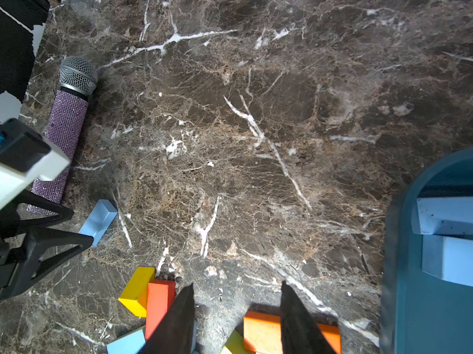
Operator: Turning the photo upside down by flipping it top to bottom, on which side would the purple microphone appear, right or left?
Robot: Left.
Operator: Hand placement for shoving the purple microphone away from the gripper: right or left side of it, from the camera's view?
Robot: Right.
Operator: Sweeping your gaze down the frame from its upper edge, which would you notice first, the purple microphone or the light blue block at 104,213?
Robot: The purple microphone.
